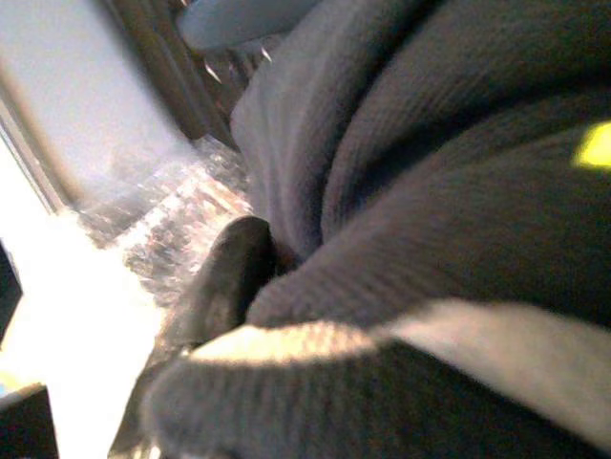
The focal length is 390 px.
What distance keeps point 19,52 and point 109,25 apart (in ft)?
0.156

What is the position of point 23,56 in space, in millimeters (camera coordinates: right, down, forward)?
(-135, -81, 185)

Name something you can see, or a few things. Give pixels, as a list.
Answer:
- dark grey garment (429, 191)

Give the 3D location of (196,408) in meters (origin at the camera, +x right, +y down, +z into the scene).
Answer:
(-0.017, 0.028, 0.059)

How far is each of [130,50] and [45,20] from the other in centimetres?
4.0

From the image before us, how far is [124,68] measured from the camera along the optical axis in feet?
0.708

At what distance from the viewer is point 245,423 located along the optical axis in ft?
0.182

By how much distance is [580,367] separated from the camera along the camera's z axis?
0.164ft

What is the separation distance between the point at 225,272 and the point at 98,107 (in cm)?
18.2

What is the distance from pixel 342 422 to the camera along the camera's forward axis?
52mm

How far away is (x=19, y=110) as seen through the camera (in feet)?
0.604

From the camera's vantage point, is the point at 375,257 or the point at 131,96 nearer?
the point at 375,257

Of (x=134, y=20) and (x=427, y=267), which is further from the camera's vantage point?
(x=134, y=20)

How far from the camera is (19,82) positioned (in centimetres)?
18.5

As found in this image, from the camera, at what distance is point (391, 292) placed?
0.199ft

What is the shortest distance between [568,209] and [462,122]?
0.020 m

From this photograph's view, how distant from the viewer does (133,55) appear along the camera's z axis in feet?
0.721
